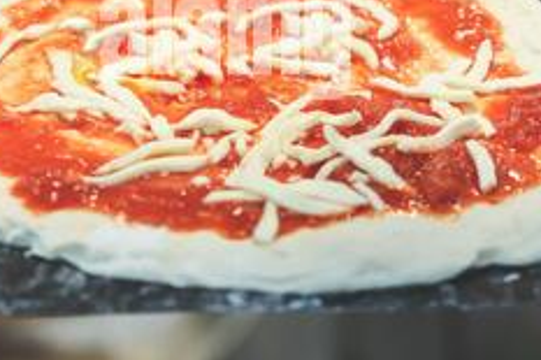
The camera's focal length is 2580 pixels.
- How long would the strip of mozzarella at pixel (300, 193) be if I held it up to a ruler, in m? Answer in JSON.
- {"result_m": 0.052}
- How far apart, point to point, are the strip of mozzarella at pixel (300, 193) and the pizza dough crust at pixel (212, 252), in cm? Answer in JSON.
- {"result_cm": 4.3}
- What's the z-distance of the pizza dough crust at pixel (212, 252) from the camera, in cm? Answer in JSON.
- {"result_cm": 96.6}
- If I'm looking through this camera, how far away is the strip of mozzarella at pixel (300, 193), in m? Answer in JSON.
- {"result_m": 0.983}
